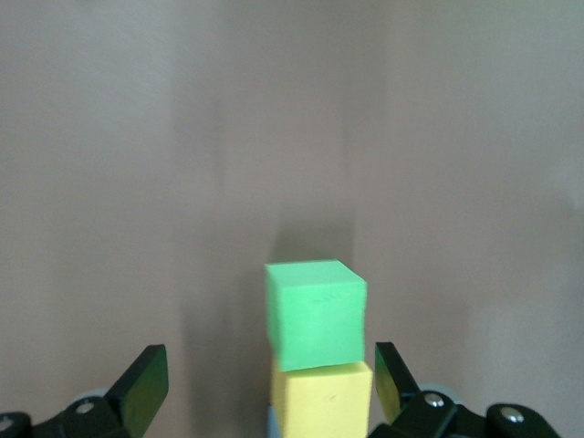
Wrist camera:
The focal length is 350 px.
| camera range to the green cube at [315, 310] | 23.0 cm |
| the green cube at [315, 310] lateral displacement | Right: 2.5 cm |
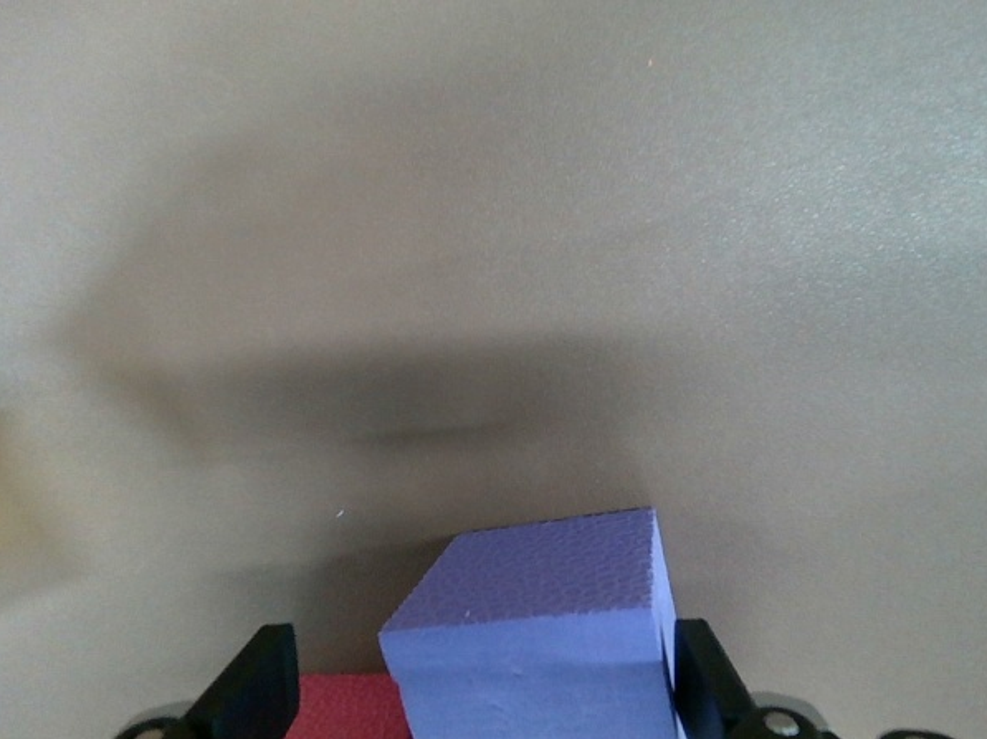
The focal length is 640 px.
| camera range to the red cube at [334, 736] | 17.8 cm |
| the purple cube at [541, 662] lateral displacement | Right: 1.3 cm |
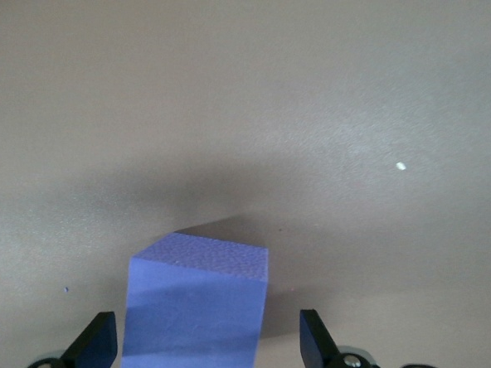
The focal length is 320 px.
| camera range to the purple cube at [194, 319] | 14.1 cm |
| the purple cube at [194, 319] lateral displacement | Left: 0.5 cm |
